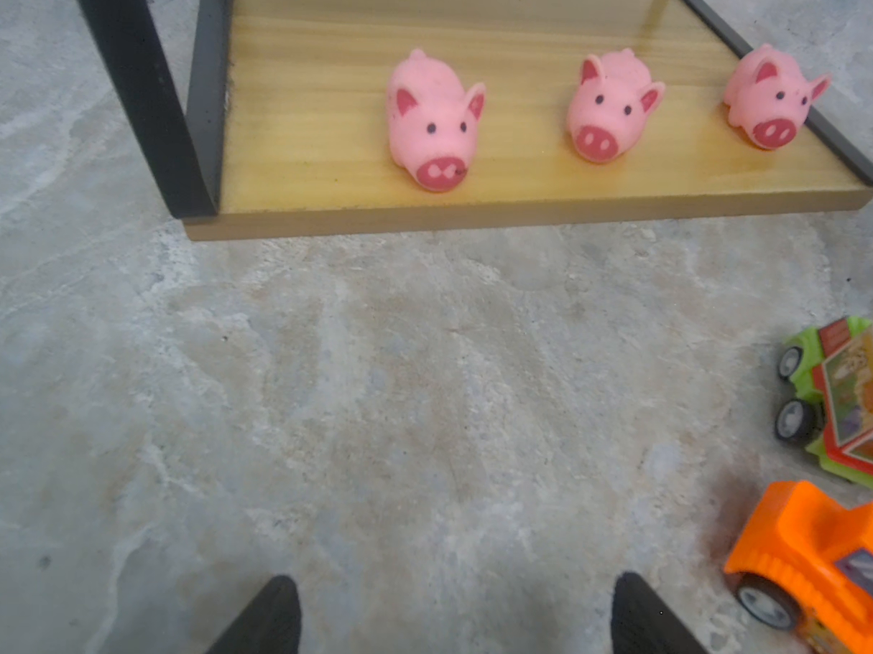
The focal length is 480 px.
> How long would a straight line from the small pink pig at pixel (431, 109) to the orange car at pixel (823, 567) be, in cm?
My estimate is 15.4 cm.
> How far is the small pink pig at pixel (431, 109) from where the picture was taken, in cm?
15.8 cm.
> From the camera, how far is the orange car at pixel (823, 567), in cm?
Maybe 10.6 cm.
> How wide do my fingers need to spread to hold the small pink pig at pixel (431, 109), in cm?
roughly 3.1 cm
